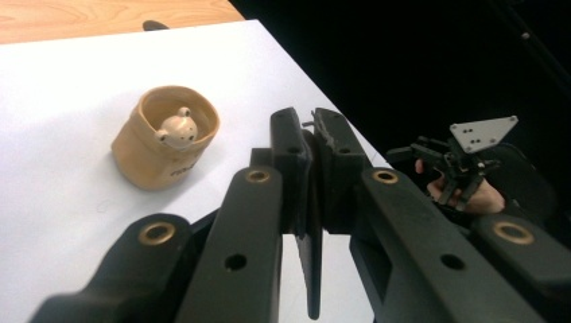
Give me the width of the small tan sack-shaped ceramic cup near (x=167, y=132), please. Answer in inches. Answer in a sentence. It's about 2.7 in across.
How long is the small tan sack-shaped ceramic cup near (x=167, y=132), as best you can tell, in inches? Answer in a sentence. It's 4.2 in long.
